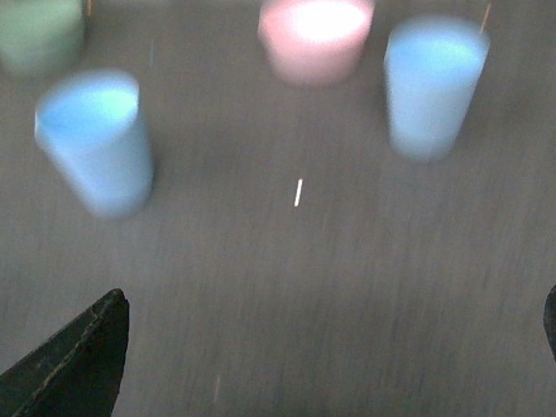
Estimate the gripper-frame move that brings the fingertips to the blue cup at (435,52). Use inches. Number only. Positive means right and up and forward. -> [4.2, -1.6, 13.2]
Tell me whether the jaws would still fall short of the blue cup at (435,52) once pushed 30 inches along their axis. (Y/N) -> N
